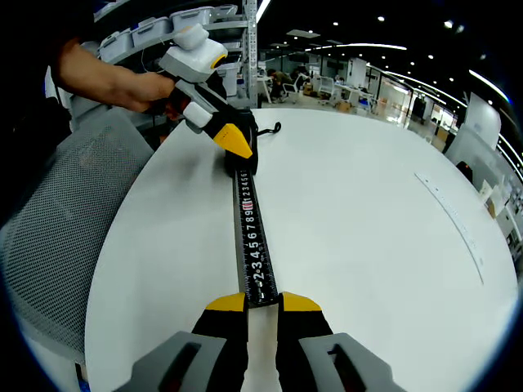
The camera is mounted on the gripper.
- Determine the physical width of the tape measure. Tell me briefly.
- Something like 2.4 cm.
- What depth does the camera see the tape measure at? Answer in a sentence.
- The camera is 12.6 cm from the tape measure.
